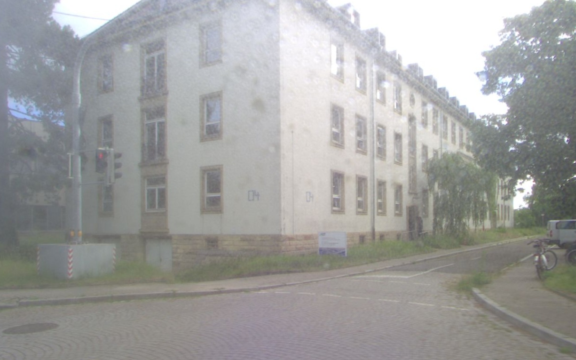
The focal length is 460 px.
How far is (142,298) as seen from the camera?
1085cm

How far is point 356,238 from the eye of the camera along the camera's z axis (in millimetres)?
26360

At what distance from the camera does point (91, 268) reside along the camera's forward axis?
12.7m

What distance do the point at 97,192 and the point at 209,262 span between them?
988 centimetres

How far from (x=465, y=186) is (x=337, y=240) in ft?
61.7

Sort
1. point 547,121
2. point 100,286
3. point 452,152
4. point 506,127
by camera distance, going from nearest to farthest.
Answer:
point 547,121 → point 100,286 → point 506,127 → point 452,152

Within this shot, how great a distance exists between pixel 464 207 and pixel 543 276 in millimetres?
22570

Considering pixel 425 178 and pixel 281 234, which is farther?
pixel 425 178

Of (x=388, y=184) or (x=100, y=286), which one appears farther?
(x=388, y=184)

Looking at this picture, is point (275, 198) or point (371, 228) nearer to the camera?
point (275, 198)

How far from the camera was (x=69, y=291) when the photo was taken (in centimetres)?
1121

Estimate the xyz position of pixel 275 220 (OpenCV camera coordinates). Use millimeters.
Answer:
(-541, 1766, 20632)

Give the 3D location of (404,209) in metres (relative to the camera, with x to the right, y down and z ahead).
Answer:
(8.37, 2.06, 32.85)

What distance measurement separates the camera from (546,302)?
849 centimetres

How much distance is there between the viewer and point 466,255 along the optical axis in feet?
76.3

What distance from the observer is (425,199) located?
37484mm

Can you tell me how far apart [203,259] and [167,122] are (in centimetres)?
731

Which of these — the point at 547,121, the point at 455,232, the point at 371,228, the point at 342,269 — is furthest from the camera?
the point at 455,232

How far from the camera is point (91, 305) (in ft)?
31.8

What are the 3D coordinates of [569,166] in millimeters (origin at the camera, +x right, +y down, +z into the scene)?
(14126, -657, 22611)

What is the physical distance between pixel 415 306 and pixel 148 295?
20.2 ft

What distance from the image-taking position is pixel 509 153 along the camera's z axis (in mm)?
25766

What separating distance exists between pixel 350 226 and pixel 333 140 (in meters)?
4.77
